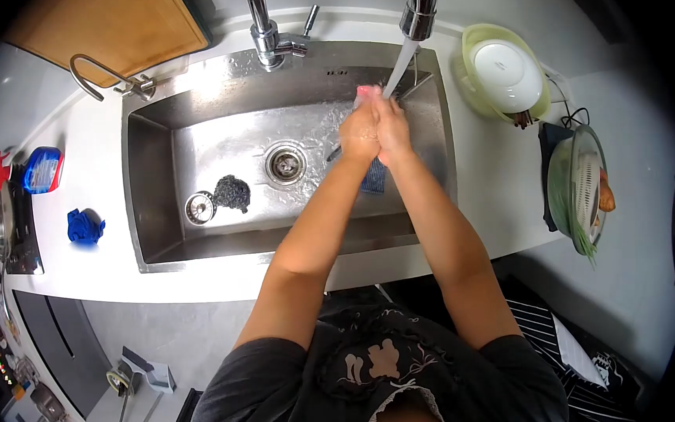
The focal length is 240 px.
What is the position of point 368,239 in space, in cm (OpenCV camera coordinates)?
(8.1, 7.3, 62.3)

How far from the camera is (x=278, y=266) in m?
0.271

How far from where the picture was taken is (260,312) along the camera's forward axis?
0.762ft

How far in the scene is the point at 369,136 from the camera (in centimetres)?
34.7

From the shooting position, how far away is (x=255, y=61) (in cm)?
39.9

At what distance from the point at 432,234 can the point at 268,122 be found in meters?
0.521

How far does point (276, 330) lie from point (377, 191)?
0.534 m

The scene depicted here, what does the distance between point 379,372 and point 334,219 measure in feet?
0.656

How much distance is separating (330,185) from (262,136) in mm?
392

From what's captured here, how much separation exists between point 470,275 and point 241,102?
2.017ft

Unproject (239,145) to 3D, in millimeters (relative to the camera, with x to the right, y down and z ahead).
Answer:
(-266, -186, 614)

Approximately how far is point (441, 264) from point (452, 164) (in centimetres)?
28.1

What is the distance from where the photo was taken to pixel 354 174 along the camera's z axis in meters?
0.337

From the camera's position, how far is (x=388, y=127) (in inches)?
12.86

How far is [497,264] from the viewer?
2.747ft

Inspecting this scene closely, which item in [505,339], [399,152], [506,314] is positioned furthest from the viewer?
[399,152]

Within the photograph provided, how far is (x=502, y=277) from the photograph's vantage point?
810mm

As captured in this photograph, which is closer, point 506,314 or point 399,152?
point 506,314

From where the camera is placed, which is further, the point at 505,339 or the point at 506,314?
the point at 506,314

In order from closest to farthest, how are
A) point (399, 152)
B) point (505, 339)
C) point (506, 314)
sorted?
point (505, 339), point (506, 314), point (399, 152)

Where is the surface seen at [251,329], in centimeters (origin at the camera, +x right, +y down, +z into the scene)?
(-8.8, 12.1, 21.7)

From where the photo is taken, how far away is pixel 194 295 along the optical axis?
1.536 ft
